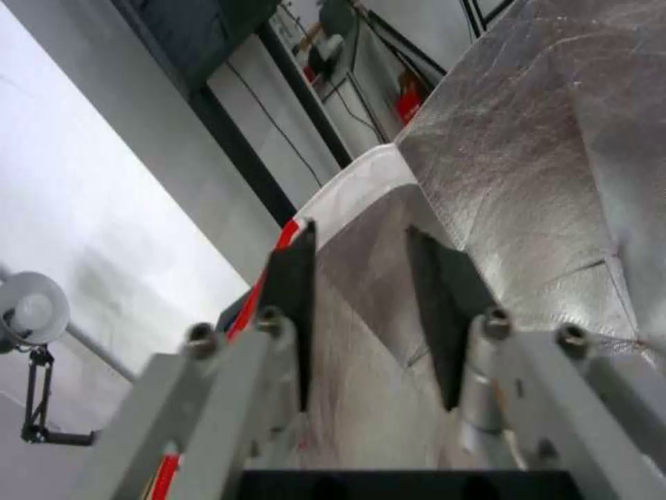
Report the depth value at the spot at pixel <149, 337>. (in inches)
It's roughly 38.5 in from the lens.

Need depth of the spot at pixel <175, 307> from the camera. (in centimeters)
Depth: 90.1 cm.

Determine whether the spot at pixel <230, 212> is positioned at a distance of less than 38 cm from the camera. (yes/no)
No

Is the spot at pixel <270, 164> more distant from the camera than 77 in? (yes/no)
No

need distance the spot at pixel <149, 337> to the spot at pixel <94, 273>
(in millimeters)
About 197 mm apart.

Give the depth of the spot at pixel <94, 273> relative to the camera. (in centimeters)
Its depth is about 87.4 cm.

